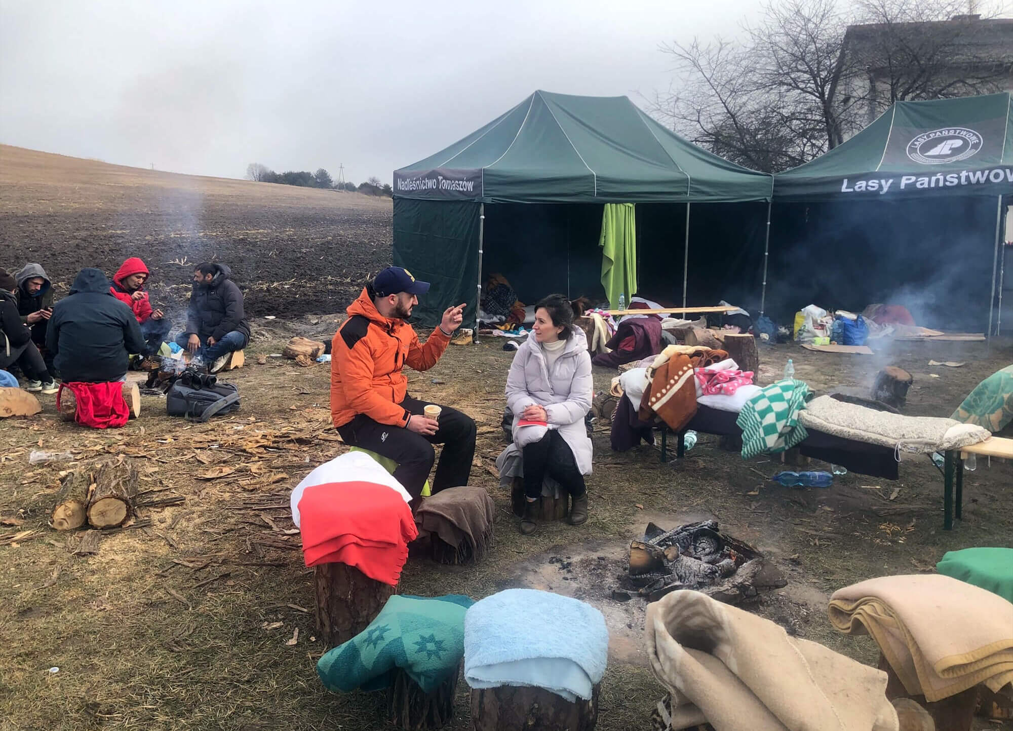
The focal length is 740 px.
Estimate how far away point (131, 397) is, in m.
7.258
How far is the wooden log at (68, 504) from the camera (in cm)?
480.5
